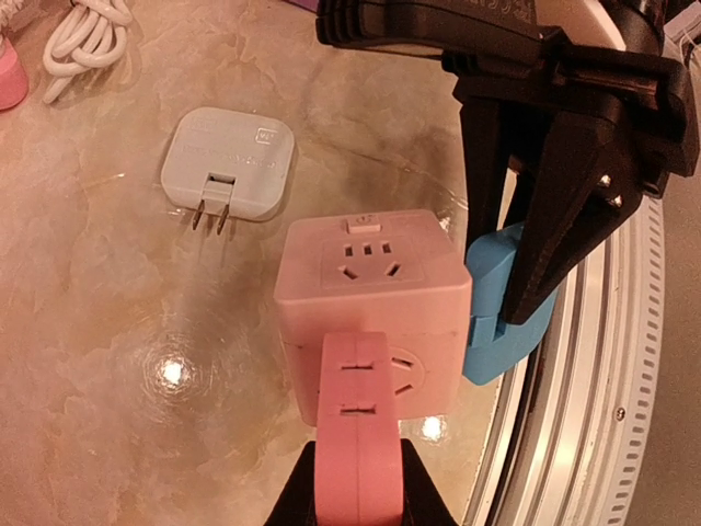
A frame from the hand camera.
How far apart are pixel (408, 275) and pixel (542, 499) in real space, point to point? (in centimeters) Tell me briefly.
The direct distance between pixel (408, 275) and pixel (542, 499) works out to 20.6 cm.
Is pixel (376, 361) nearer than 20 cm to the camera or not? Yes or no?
Yes.
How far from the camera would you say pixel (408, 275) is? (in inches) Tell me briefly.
The camera is separated from pixel (408, 275) by 4.4 in.
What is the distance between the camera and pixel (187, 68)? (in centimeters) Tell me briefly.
The depth of pixel (187, 68) is 20.9 cm.
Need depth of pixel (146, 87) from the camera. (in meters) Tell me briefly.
The range from the camera to pixel (146, 87) is 0.200 m.
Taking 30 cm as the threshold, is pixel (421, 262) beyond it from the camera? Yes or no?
No.
